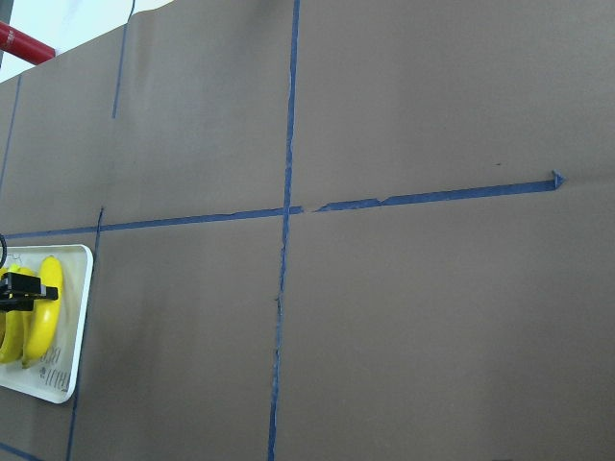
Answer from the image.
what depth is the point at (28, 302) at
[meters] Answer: 0.725 meters, roughly.
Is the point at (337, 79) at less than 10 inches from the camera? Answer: no
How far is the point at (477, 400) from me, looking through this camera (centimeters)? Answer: Approximately 41.4 centimeters.
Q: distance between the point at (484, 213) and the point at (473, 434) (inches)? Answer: Close to 8.2 inches.
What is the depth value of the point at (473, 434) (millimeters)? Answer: 410 millimeters.
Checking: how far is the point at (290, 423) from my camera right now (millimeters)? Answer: The camera is 512 millimeters from the point at (290, 423).
